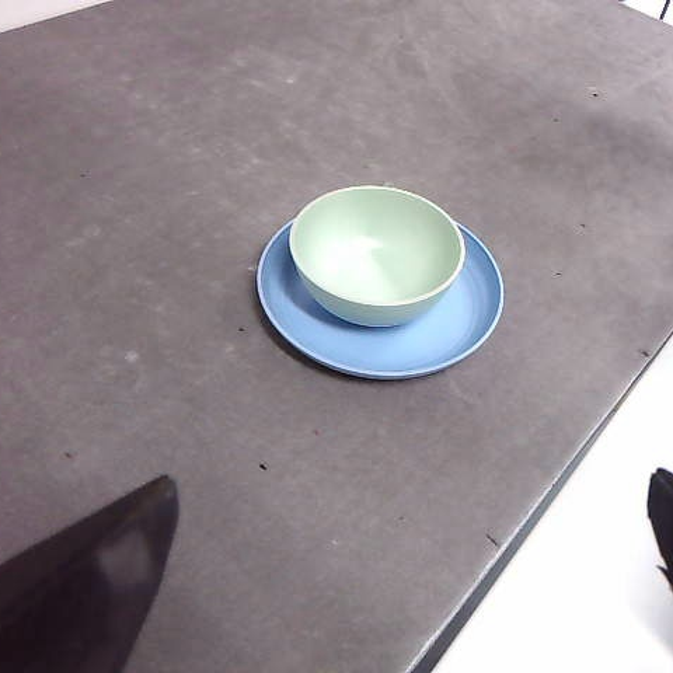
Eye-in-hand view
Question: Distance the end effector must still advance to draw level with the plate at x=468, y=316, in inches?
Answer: 15.5

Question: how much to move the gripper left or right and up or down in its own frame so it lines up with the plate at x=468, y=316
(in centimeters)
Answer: right by 4.3, then down by 9.7

